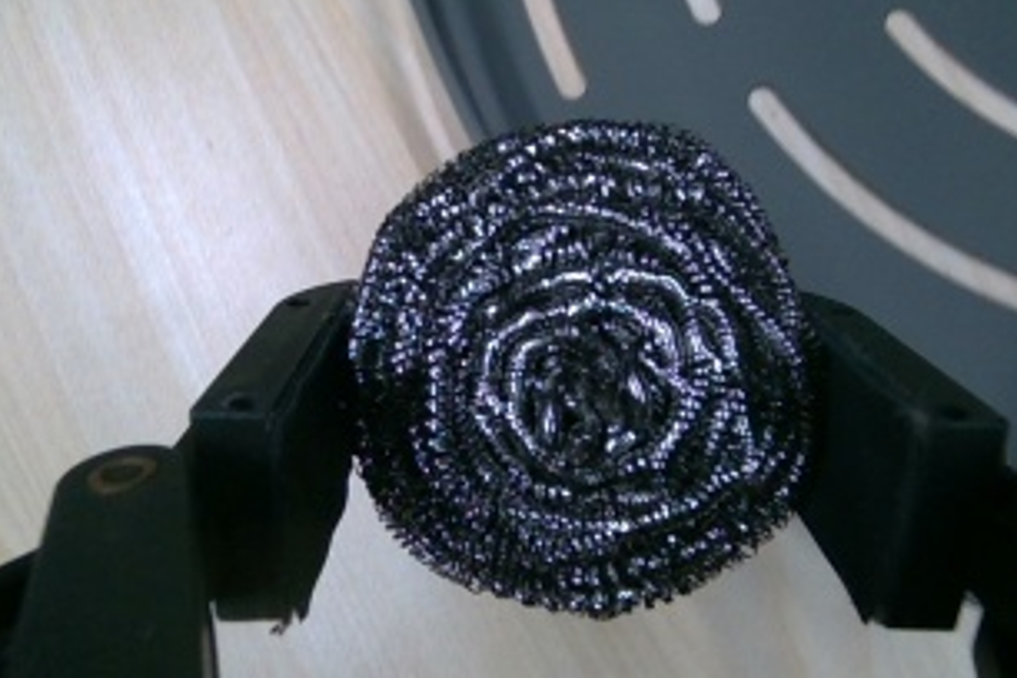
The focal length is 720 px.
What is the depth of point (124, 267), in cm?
19.5
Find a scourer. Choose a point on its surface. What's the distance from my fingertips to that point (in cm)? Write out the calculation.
Where the fingertips would meet: pixel (543, 334), depth ≈ 11.2 cm
Scourer: pixel (583, 427), depth ≈ 6.5 cm
Ahead = object depth - fingertip depth = 6.5 - 11.2 = -4.7 cm
Right of the fingertips ≈ 0.0 cm
Down from the fingertips ≈ 0.5 cm
Distance = √(ahead² + right² + down²) = √((-4.7)² + 0.0² + 0.5²) = 4.7 cm
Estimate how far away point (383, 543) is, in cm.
18.5
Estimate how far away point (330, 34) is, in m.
0.195
